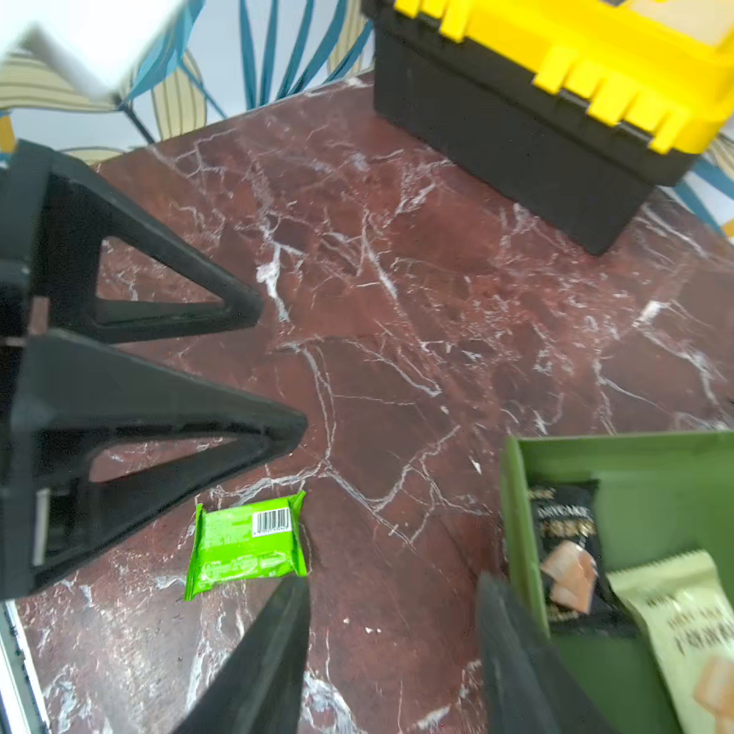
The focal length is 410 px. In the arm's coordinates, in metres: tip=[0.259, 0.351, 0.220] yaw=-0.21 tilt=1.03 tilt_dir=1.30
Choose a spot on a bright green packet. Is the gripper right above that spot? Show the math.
Bright green packet: pixel (249, 536)
Going straight down, the gripper lands at: (357, 625)
Error right in the picture ≈ -0.075 m
Error up in the picture ≈ 0.045 m
Picture right, in the arm's axes = (cos(yaw), sin(yaw)) = (cos(-0.21), sin(-0.21)) = (0.978, -0.208)
Picture up, in the arm's axes = (-sin(yaw), cos(yaw)) = (0.208, 0.978)
Move = error right · picture right + error up · picture up = -0.075 · (0.978, -0.208) + 0.045 · (0.208, 0.978) = (-0.064, 0.060) m
New position = tip + move = (0.259, 0.351) + (-0.064, 0.060) = (0.195, 0.411) m
Length of the move = √((-0.064)² + 0.060²) = 0.088 m
Lined up (within 0.02 m)? 0.088 ≥ 0.02, so no
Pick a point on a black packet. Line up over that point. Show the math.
Black packet: pixel (563, 503)
Going straight down, the gripper lands at: (357, 625)
Error right in the picture ≈ 0.114 m
Error up in the picture ≈ 0.057 m
Picture right, in the arm's axes = (cos(yaw), sin(yaw)) = (cos(-0.21), sin(-0.21)) = (0.978, -0.208)
Picture up, in the arm's axes = (-sin(yaw), cos(yaw)) = (0.208, 0.978)
Move = error right · picture right + error up · picture up = 0.114 · (0.978, -0.208) + 0.057 · (0.208, 0.978) = (0.123, 0.032) m
New position = tip + move = (0.259, 0.351) + (0.123, 0.032) = (0.382, 0.383) m
Length of the move = √(0.123² + 0.032²) = 0.127 m
Lined up already (within 0.02 m)? 0.127 ≥ 0.02, so no
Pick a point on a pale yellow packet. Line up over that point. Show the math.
Pale yellow packet: pixel (726, 699)
Going straight down, the gripper lands at: (357, 625)
Error right in the picture ≈ 0.172 m
Error up in the picture ≈ -0.028 m
Picture right, in the arm's axes = (cos(yaw), sin(yaw)) = (cos(-0.21), sin(-0.21)) = (0.978, -0.208)
Picture up, in the arm's axes = (-sin(yaw), cos(yaw)) = (0.208, 0.978)
Move = error right · picture right + error up · picture up = 0.172 · (0.978, -0.208) + (-0.028) · (0.208, 0.978) = (0.162, -0.063) m
New position = tip + move = (0.259, 0.351) + (0.162, -0.063) = (0.421, 0.288) m
Length of the move = √(0.162² + (-0.063)²) = 0.174 m
Lined up already (within 0.02 m)? 0.174 ≥ 0.02, so no
